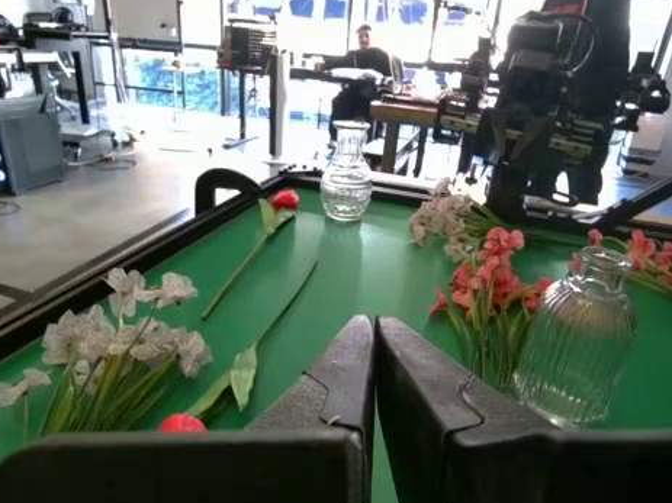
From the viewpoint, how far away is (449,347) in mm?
410

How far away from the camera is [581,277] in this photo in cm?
30.0

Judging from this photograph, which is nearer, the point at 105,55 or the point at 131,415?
the point at 131,415

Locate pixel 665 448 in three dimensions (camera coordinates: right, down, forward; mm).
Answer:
(25, 15, 35)

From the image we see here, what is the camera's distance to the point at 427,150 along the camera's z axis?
325.0cm

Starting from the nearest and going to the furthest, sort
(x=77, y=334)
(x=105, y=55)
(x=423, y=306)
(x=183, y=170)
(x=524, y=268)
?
1. (x=77, y=334)
2. (x=423, y=306)
3. (x=524, y=268)
4. (x=183, y=170)
5. (x=105, y=55)

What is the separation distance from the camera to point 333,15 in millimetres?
4258

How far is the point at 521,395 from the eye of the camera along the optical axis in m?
0.338

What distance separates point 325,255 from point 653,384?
0.343 meters

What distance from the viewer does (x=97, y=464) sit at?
0.114 ft

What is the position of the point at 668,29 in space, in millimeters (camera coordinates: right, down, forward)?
(2903, -1941, 4123)

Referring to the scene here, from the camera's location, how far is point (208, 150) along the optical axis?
4300 millimetres

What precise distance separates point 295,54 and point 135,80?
6.538 ft

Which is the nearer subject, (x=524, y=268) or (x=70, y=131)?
(x=524, y=268)

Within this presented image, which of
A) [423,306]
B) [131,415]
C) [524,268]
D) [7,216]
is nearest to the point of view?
[131,415]

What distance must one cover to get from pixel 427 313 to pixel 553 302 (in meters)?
0.164

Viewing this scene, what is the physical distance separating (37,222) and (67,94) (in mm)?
2250

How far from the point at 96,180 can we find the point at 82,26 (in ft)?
4.232

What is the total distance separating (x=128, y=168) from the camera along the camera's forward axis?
3690 millimetres

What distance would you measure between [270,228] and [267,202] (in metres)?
0.140

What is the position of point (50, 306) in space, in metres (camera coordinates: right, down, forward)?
(-0.245, 0.047, 0.397)

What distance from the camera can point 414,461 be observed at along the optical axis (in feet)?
0.237

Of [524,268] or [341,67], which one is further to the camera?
[341,67]
